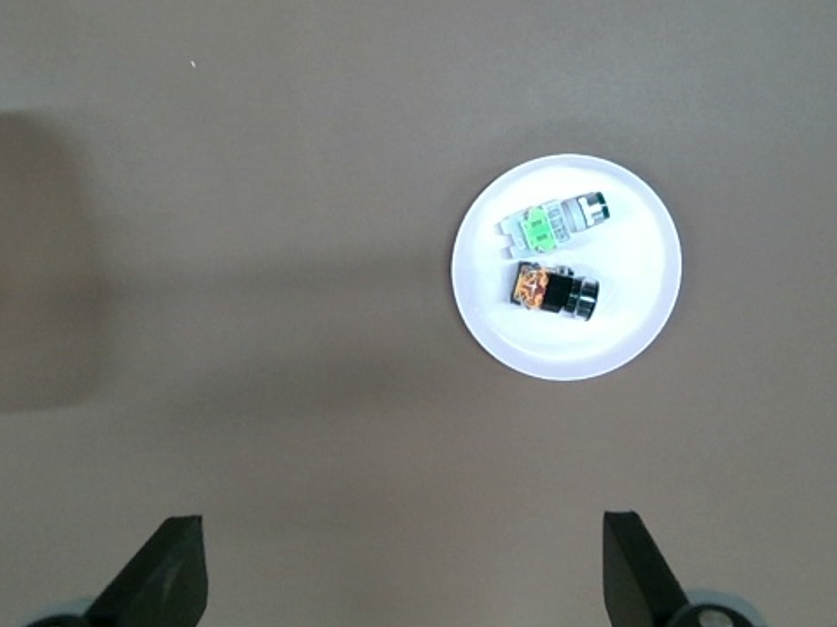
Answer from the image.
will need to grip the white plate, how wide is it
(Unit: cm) 18.5
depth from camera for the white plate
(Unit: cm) 55.8
